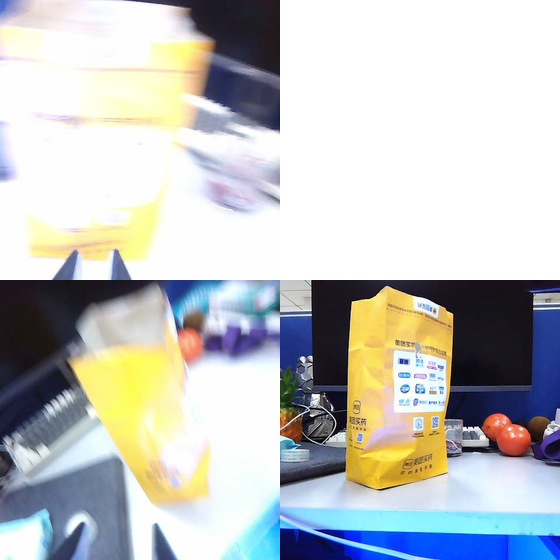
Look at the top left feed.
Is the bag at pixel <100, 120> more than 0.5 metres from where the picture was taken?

no

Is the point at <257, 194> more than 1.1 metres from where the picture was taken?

no

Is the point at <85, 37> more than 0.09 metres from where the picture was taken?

yes

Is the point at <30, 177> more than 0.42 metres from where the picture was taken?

no

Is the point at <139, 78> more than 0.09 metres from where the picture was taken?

yes

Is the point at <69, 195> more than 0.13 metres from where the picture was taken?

yes

